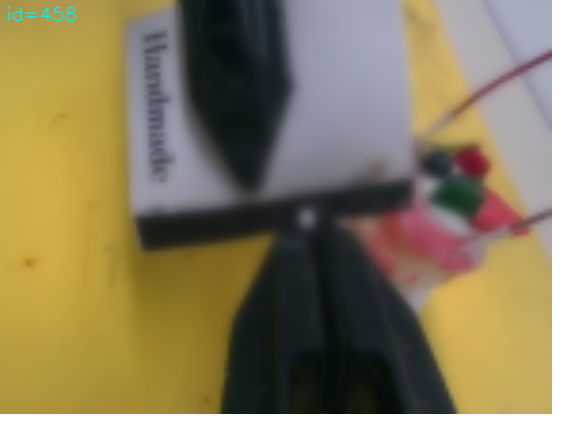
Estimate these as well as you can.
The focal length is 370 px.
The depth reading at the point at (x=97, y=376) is 5.8 in.
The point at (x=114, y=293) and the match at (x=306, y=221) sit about 3.9 in from each other.
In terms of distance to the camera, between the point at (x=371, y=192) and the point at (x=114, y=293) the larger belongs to the point at (x=114, y=293).
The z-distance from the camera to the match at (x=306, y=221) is 4.2 in.
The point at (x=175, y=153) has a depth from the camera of 4.4 in.
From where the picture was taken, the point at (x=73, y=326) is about 5.8 in away.
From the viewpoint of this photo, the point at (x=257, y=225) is 4.4 in away.
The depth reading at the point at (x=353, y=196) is 4.0 in.
